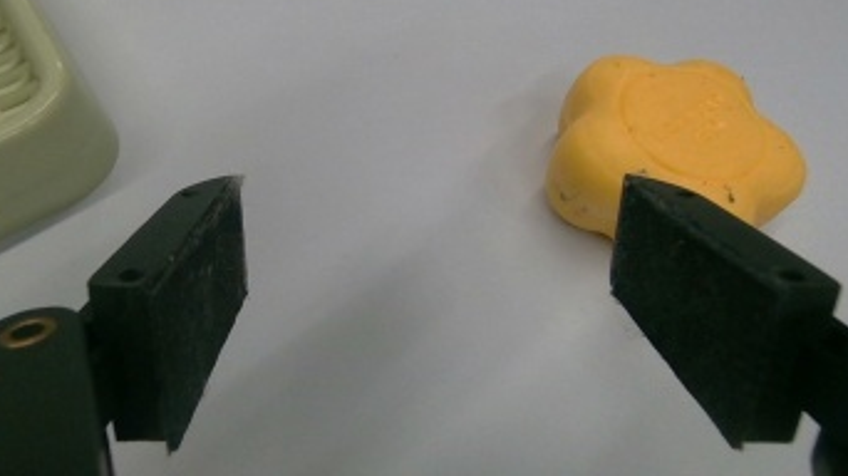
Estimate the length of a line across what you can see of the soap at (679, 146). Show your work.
True span ~ 6.1 cm
Opposite edges: (554, 146), (794, 146)
Span in the image = 794 - 554 = 240 px
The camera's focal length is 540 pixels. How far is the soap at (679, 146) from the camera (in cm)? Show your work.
Depth = focal length * true span / span in the image = 540 * 6.1 / 240 = 13.7 cm
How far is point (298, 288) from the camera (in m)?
0.15
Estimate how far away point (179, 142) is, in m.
0.17
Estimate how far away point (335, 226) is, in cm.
15.9
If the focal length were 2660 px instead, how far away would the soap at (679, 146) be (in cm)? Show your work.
Depth = focal length * true span / span in the image = 2660 * 6.1 / 240 = 67.6 cm
